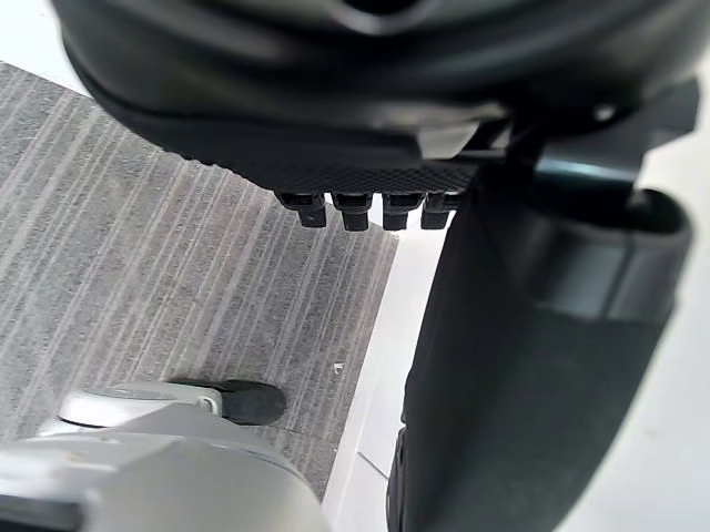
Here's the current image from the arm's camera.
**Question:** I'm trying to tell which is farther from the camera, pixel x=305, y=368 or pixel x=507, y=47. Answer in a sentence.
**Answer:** Pixel x=305, y=368 lies farther out.

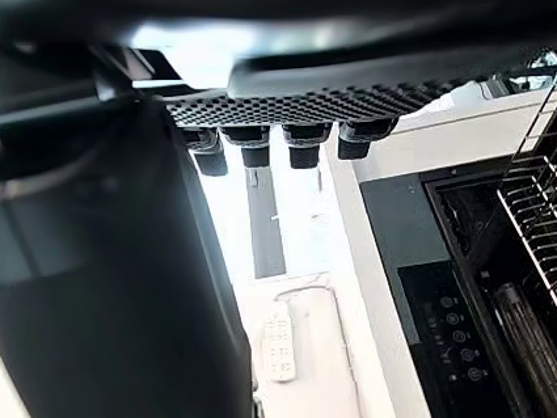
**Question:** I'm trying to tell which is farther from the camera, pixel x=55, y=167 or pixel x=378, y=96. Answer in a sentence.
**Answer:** Pixel x=378, y=96 lies farther out.

